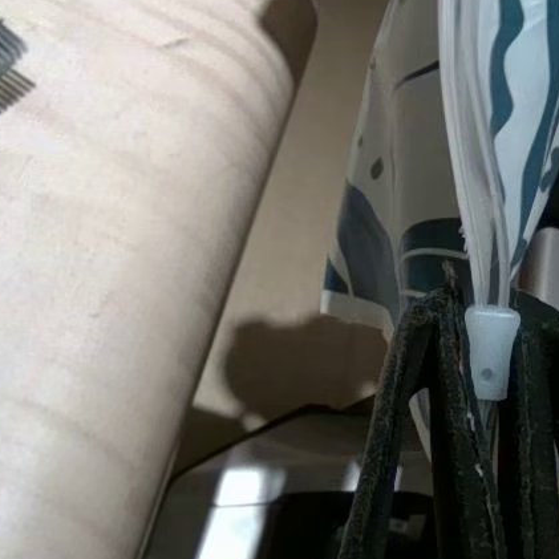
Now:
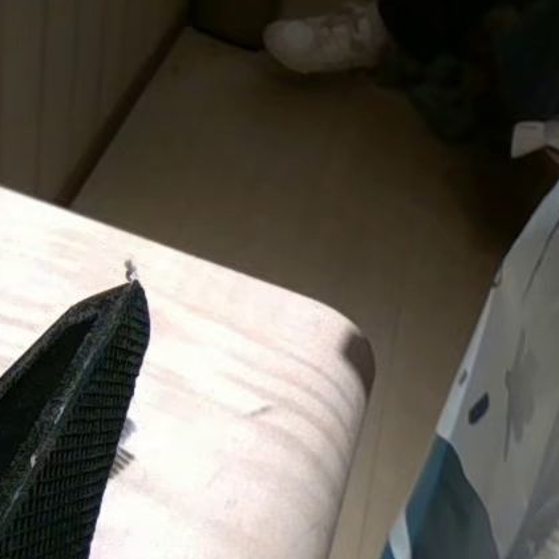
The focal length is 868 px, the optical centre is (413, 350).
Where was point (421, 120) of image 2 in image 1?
out of view
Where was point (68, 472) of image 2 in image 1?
on the gripper
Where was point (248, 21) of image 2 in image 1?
out of view
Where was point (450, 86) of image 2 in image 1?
out of view
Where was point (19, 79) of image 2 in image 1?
out of view
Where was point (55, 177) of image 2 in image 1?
out of view
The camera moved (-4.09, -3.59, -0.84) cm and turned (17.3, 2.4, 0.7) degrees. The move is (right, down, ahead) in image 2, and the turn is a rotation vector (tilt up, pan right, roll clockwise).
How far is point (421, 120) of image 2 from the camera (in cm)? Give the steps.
Same point in image 1: out of view, so can't triangulate
Depth: about 187.8 cm
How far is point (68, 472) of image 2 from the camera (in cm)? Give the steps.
Same point in image 1: it moves with the camera, so can't triangulate
Depth: about 9.6 cm
